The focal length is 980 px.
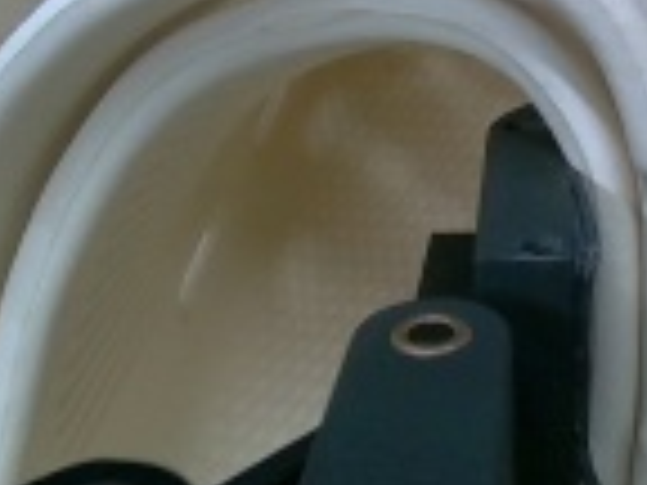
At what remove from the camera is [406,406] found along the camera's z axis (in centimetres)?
6.4

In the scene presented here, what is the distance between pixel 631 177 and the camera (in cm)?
8.2

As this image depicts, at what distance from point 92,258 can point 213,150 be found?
2.5cm

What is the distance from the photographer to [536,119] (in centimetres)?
9.4

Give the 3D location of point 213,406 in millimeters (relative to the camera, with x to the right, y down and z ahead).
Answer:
(-17, 26, 172)

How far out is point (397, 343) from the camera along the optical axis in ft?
0.23

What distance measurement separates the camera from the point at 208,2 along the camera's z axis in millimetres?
97

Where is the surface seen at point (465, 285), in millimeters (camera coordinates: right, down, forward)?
(12, 4, 82)

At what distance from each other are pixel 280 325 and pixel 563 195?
0.10m

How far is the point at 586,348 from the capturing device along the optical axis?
0.08m

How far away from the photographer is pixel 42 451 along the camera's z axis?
0.12m

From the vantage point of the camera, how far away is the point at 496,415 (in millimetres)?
63

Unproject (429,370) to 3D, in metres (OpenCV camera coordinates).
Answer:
(0.007, 0.009, 0.068)

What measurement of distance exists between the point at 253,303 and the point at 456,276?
3.55 inches

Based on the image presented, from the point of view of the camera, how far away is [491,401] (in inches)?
2.52
